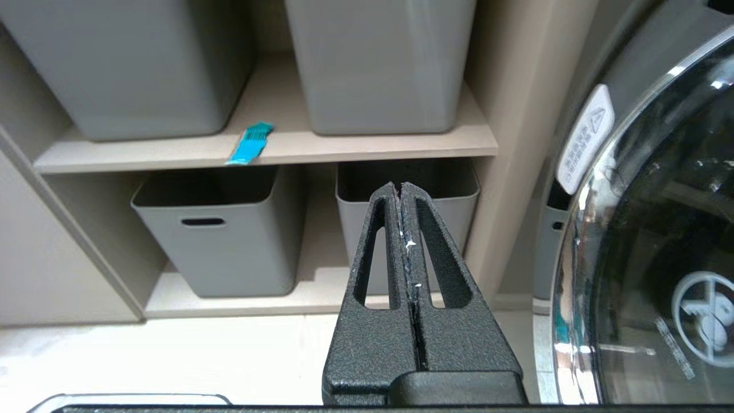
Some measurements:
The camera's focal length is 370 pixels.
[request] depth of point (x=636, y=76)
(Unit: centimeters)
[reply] Roughly 28 cm from the viewpoint.
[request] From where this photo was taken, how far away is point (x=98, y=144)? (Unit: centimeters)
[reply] It's about 61 cm away.
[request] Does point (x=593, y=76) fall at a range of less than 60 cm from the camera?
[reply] yes
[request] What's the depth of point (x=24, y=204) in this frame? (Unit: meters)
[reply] 0.61 m.
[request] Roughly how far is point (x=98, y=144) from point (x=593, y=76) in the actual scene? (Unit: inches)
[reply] Around 28 in, point to point.
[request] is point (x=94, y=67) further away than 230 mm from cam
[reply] yes
